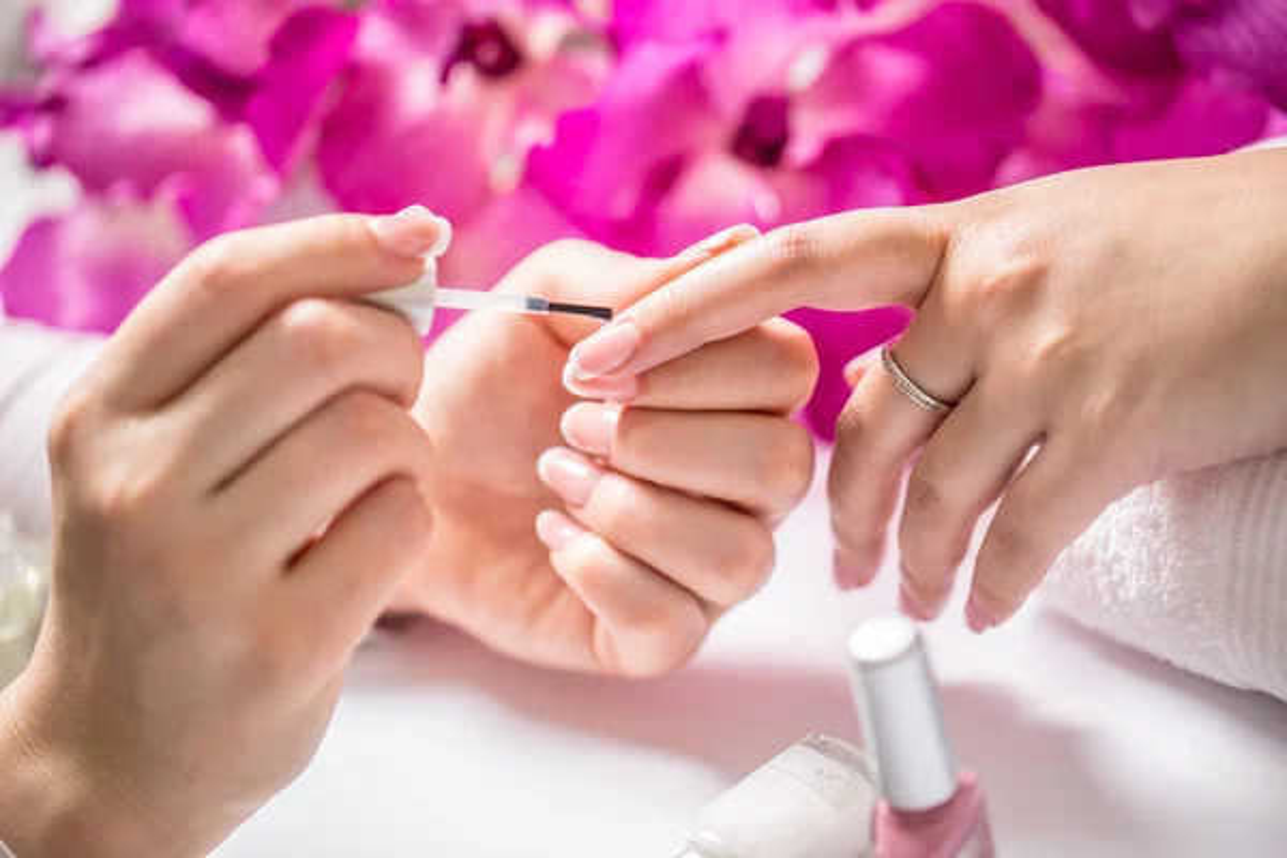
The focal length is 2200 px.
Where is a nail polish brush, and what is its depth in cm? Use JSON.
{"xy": [434, 297], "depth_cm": 40.8}
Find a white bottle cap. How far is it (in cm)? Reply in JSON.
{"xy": [901, 715], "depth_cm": 36.2}
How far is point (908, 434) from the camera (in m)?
0.435
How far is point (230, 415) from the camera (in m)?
0.390
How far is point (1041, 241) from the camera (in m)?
0.420
